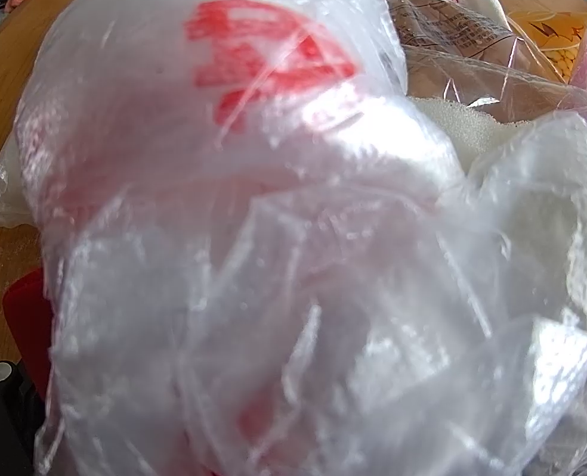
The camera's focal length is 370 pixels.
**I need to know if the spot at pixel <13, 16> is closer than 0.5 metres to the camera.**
yes

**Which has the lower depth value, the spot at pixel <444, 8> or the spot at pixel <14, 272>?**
the spot at pixel <14, 272>

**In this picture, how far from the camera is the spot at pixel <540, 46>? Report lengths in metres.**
about 0.175 metres

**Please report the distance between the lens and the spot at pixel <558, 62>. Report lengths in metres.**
about 0.168 metres

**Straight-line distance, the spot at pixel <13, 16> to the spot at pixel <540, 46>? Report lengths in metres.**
about 0.419 metres

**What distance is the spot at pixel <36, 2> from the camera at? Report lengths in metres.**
about 0.222 metres

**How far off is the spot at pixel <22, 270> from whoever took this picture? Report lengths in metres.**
about 0.107 metres

